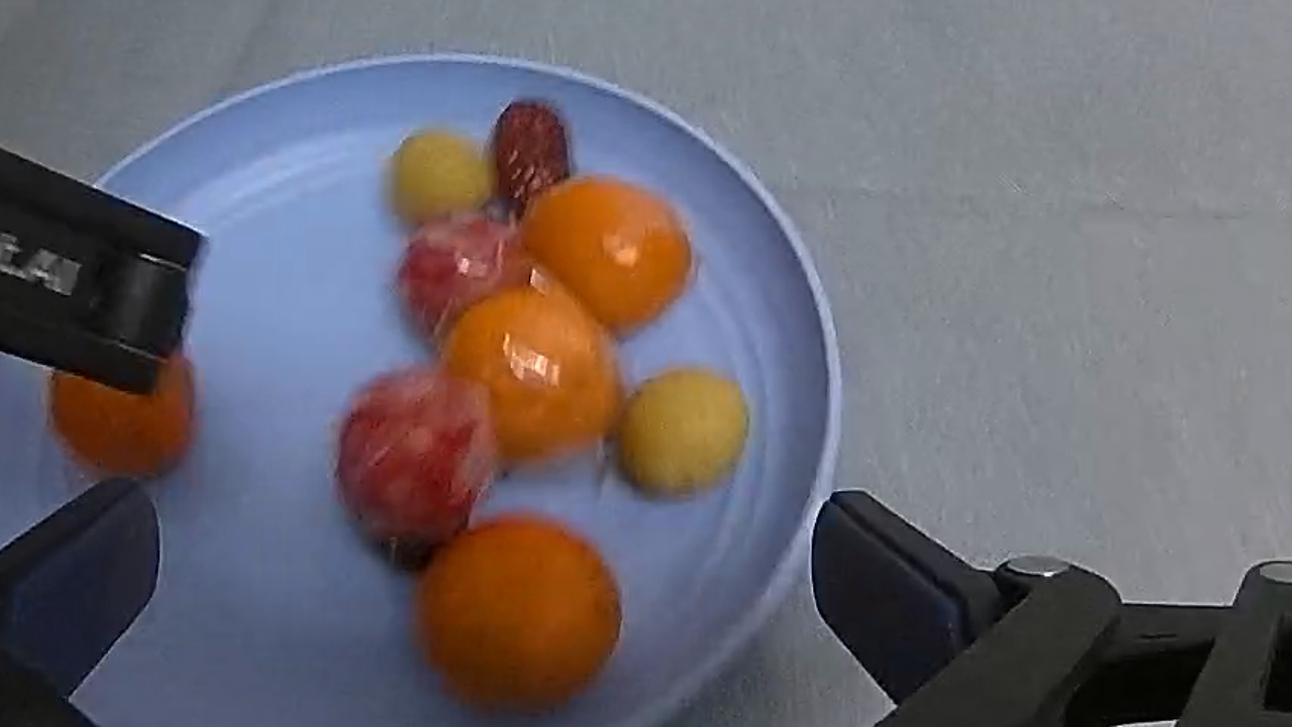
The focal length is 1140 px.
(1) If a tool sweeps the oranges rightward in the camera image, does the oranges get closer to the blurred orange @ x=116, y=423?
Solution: no
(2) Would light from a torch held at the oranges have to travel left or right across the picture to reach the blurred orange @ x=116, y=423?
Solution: left
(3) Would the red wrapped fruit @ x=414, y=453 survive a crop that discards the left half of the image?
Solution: no
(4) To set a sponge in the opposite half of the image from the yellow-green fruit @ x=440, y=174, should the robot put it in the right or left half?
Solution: right
